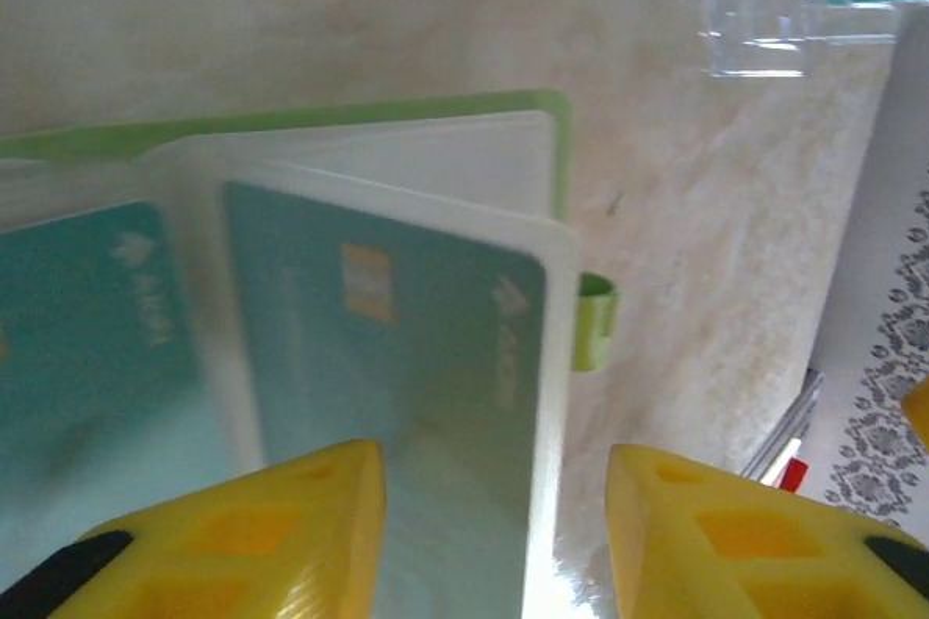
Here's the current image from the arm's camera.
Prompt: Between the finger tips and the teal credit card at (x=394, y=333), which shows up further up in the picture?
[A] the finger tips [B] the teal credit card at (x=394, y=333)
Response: [B]

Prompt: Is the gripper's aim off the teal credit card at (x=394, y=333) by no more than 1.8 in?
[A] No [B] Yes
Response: [B]

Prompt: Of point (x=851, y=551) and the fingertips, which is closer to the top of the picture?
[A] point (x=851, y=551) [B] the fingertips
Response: [B]

